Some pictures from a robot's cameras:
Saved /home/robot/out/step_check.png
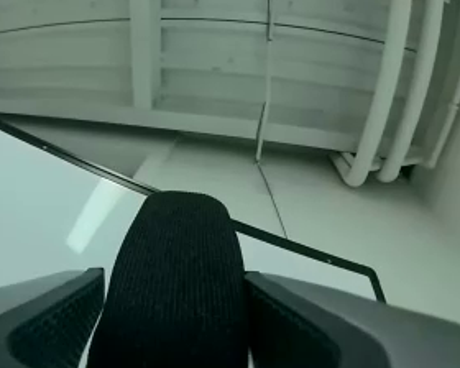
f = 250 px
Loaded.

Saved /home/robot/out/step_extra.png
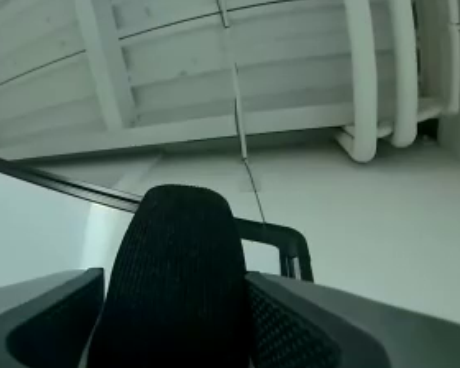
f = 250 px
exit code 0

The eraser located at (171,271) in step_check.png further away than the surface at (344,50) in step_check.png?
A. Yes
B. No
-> B
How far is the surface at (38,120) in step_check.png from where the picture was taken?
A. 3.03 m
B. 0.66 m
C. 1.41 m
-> C
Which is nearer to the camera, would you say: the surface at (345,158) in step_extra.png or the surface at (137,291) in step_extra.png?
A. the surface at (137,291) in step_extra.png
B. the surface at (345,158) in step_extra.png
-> A
